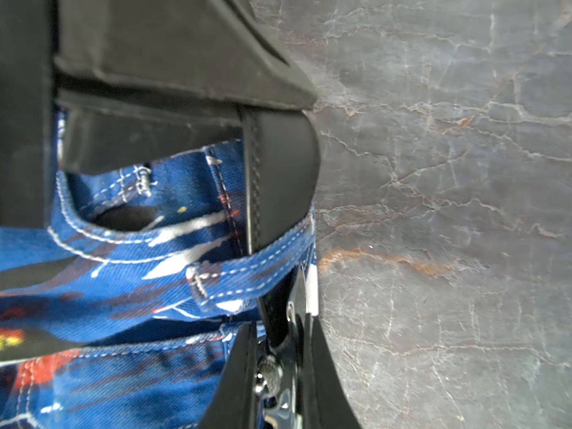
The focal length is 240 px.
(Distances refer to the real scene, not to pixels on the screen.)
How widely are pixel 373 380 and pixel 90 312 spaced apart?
0.164 metres

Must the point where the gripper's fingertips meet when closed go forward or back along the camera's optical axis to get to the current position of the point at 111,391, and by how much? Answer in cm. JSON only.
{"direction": "forward", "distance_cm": 2.8}

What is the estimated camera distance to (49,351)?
4.30 inches

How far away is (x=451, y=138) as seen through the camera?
159 mm

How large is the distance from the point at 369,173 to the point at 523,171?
89mm

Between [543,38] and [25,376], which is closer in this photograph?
[25,376]

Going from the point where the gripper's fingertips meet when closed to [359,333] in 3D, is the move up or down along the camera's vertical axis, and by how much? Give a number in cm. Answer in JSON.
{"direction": "down", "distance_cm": 2.2}

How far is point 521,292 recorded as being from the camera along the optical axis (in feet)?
0.490

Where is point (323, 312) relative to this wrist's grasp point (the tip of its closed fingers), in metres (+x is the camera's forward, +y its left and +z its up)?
(0.067, -0.029, -0.011)

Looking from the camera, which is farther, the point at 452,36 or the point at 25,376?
the point at 452,36

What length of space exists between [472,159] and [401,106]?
5.4cm

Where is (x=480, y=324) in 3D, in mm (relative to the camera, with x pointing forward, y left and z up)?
(151, -116, -62)

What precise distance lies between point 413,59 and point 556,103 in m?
0.086

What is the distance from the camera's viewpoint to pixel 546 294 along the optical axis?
0.148 meters

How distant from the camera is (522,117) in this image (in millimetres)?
155

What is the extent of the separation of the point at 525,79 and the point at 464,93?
34 mm

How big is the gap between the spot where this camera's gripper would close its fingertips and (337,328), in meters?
0.078

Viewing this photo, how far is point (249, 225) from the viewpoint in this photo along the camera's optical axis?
7.0 centimetres

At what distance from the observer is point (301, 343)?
8.7 cm

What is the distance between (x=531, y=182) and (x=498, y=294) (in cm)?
6.6

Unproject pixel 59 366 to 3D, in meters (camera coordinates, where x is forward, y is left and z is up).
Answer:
(0.121, 0.120, -0.075)

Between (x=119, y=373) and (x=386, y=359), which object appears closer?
(x=119, y=373)

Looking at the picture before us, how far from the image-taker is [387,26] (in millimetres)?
168

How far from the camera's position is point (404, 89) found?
0.164 meters

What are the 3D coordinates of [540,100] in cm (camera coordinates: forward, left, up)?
(15.4, -15.4, 6.4)
